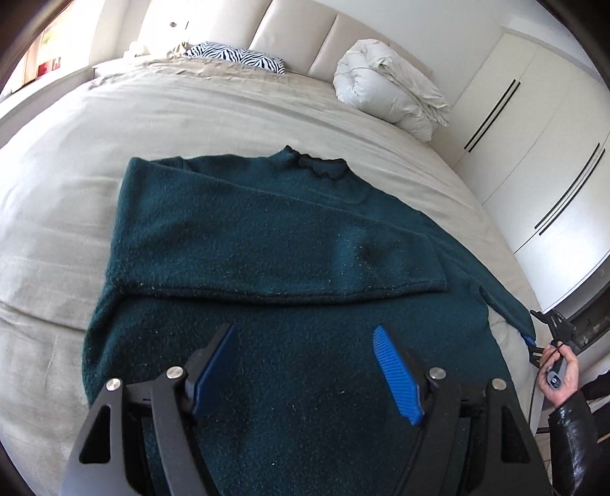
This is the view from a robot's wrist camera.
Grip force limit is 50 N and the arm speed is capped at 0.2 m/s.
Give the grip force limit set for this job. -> 50 N
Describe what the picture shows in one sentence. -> A dark teal sweater lies partly folded on a bed with a light cover, with black gripper jaws with blue pads in the foreground and a hand holding another gripper at the right.
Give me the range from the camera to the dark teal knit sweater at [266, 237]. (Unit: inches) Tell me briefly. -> Approximately 8.5 in.
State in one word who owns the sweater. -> Unknown
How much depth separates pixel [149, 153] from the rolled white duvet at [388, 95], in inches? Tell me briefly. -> Approximately 24.8 in.
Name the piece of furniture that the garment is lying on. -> A bed
